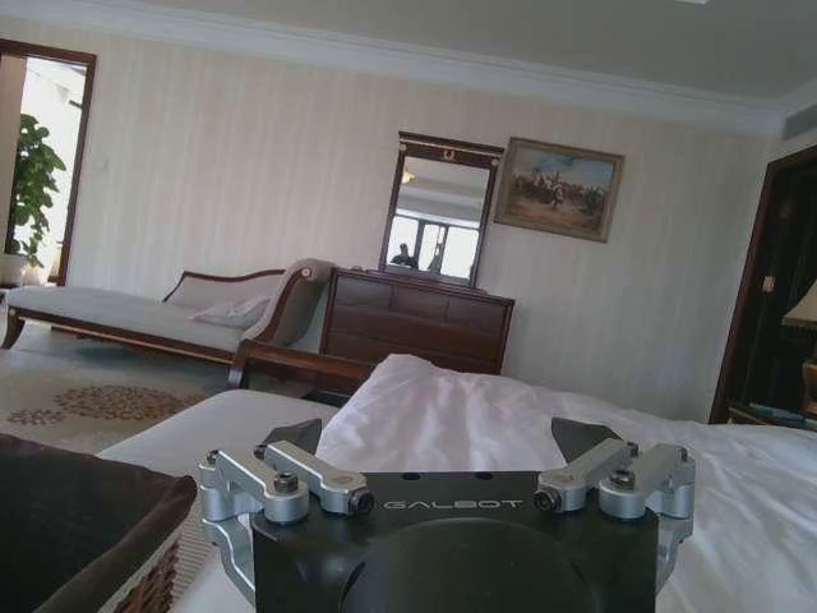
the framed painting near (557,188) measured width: 0.785 meters.
